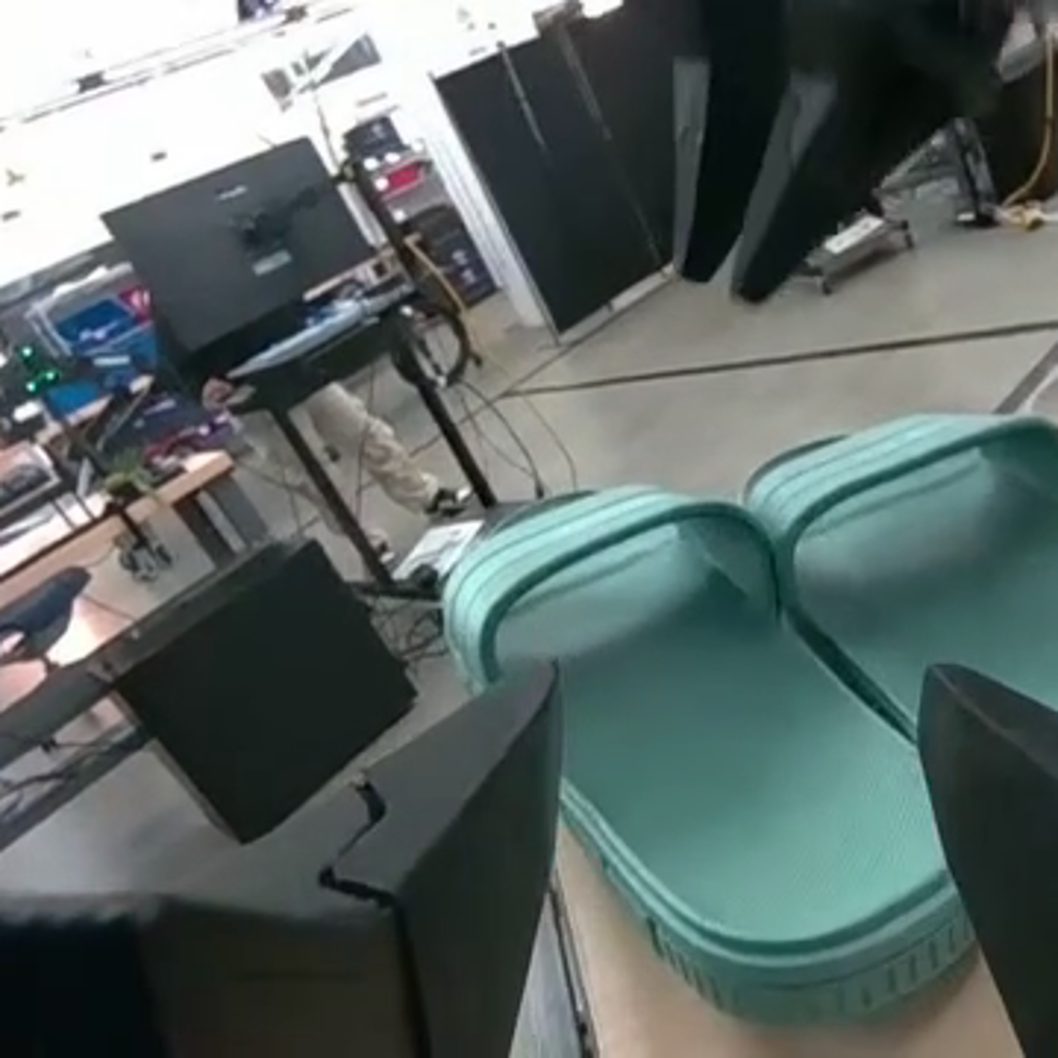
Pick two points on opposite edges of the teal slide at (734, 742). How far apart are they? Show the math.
Actual span ~ 8.6 cm
Edge pixels: (586, 845), (833, 674)
Apparent span = sqrt((833 - 586)**2 + (845 - 674)**2) = 300 px
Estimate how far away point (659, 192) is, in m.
5.165
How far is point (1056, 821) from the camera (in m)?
0.076
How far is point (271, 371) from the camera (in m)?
2.814
